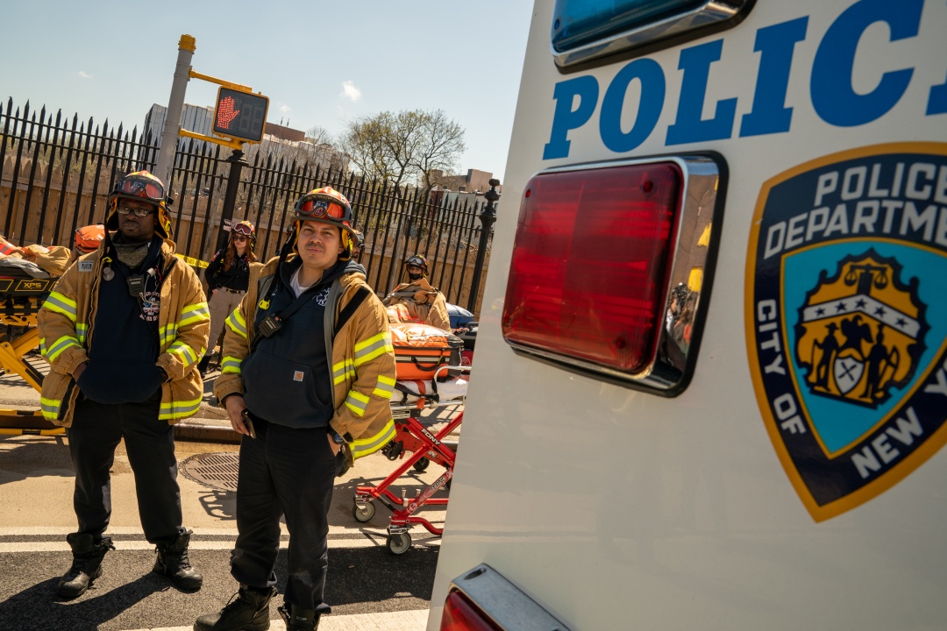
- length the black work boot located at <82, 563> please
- 1.0 ft
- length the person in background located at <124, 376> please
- 5.8 ft
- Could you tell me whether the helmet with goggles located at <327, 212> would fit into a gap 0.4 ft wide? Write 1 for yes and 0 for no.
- 0
